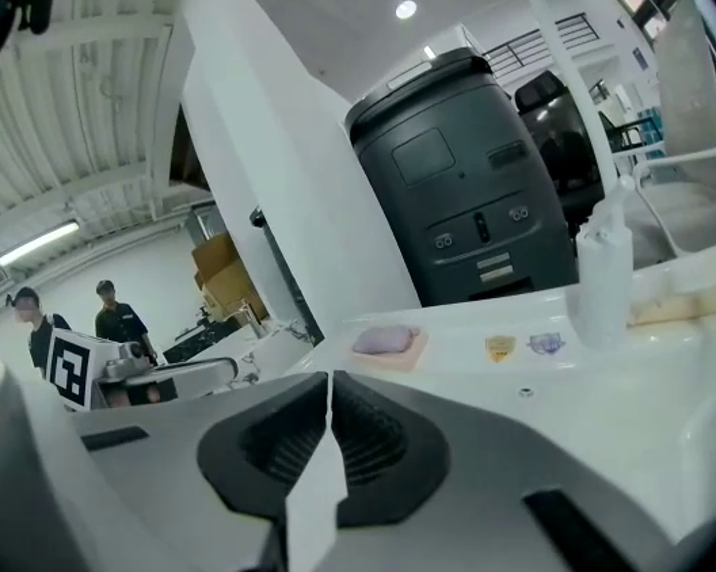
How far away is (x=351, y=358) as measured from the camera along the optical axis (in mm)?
351

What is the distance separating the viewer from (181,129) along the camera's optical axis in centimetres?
128.4

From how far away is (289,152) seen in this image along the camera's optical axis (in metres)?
0.38

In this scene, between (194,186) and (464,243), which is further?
(194,186)

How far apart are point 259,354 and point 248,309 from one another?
0.26 meters

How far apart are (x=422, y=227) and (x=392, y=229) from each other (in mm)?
96

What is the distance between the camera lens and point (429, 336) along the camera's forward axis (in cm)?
31.1

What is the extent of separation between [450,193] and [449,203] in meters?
0.03

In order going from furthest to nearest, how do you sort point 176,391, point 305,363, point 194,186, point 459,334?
1. point 194,186
2. point 305,363
3. point 459,334
4. point 176,391

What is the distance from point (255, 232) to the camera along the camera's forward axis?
1169mm

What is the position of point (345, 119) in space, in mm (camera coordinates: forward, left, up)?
(522, 29, 513)

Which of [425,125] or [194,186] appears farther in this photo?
[194,186]

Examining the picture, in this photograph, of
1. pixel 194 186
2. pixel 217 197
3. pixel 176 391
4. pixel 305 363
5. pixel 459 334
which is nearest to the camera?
pixel 176 391

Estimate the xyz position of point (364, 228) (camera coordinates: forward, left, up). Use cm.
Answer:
(50.0, -1.7, 14.4)

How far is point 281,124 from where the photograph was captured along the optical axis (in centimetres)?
35.6

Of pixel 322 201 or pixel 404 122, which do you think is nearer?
pixel 322 201

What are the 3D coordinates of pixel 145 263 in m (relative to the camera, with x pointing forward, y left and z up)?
(2.288, 3.401, 0.328)

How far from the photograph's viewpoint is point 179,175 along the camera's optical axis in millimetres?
1916

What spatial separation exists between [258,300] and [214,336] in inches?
15.25

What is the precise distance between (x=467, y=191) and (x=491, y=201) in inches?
2.94

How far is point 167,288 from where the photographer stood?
8.243 feet

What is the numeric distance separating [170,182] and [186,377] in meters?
3.22

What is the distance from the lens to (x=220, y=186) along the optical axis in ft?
3.68
